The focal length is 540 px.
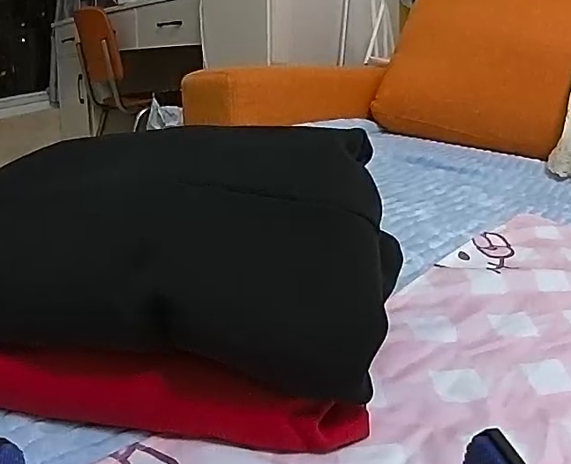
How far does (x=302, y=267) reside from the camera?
0.828 ft

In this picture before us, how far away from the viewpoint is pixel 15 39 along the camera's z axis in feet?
7.297

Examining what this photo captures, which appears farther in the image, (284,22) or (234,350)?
(284,22)

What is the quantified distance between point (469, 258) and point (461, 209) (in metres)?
0.158

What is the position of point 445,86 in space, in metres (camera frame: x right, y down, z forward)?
(0.318, -0.293, 1.028)

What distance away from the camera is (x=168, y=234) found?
25.2 centimetres

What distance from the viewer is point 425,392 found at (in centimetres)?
31.2

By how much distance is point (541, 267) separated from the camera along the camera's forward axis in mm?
487

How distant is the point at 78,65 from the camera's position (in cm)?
213.9

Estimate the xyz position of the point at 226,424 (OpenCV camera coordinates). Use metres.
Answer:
(-0.029, 0.096, 0.259)

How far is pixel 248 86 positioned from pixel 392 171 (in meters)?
0.301

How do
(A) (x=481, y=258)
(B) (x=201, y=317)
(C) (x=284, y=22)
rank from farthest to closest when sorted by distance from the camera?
(C) (x=284, y=22), (A) (x=481, y=258), (B) (x=201, y=317)

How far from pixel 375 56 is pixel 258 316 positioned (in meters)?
1.230

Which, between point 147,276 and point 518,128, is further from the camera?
point 518,128

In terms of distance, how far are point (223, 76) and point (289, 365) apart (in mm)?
762

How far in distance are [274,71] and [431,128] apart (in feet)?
1.073

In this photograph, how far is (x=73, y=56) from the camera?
7.064ft

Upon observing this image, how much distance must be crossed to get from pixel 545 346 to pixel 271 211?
0.760 ft

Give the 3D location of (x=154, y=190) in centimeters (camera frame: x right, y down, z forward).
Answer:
(-6.8, -2.3, 28.0)

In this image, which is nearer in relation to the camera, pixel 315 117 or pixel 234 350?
pixel 234 350

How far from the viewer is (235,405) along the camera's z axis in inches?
10.07

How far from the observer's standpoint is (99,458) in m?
0.249

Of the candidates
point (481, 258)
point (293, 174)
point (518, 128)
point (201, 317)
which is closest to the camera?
point (201, 317)
